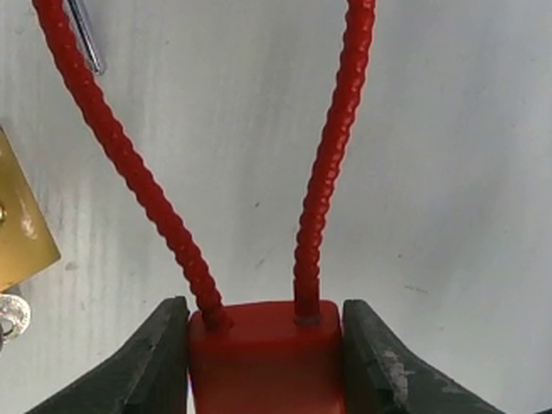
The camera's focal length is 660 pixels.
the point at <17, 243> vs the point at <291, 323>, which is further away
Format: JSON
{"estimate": "point at <17, 243>"}
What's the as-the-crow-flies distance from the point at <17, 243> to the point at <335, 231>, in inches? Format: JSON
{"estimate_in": 4.9}
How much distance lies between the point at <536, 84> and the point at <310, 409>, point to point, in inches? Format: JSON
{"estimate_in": 8.2}
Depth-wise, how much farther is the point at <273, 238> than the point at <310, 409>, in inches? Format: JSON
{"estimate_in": 4.6}
